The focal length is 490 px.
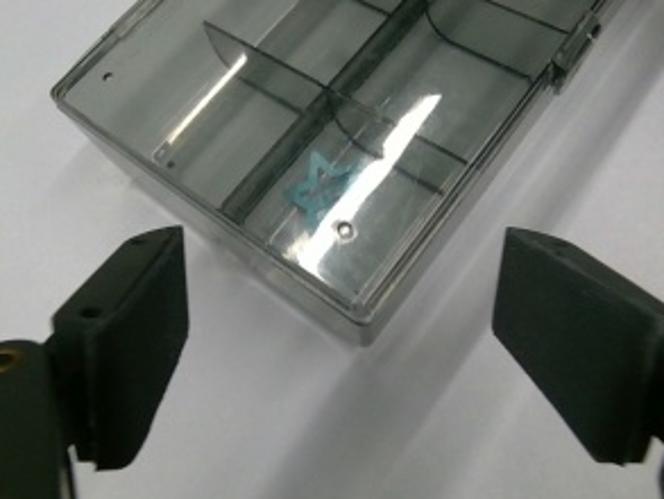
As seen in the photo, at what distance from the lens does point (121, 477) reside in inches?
5.98

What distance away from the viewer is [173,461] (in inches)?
5.99

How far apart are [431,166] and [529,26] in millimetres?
57

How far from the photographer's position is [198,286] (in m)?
0.174

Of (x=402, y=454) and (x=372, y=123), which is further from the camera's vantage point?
(x=372, y=123)

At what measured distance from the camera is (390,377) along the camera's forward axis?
15.5cm

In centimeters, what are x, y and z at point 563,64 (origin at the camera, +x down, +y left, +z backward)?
(-5.2, -6.4, -14.1)

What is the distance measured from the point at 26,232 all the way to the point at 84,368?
153mm

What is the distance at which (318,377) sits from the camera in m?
0.158

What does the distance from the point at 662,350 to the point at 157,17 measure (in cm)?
17.4

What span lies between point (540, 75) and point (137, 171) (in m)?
0.125

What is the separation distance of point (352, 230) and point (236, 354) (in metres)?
0.058

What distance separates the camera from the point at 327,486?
14.5cm

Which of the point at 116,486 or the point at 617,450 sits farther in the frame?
the point at 116,486

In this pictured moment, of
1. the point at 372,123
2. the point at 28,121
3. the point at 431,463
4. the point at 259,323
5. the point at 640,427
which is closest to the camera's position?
the point at 640,427

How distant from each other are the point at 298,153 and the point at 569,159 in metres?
0.096

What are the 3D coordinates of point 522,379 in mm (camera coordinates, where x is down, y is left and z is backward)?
(40, -58, -151)

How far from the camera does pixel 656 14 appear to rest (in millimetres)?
197

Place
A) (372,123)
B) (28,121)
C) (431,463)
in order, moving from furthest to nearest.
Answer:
(28,121)
(372,123)
(431,463)

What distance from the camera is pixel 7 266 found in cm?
18.5

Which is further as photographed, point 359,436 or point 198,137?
point 198,137

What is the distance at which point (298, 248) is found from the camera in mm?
173

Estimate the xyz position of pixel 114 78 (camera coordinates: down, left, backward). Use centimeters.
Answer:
(-6.0, 7.6, -16.9)
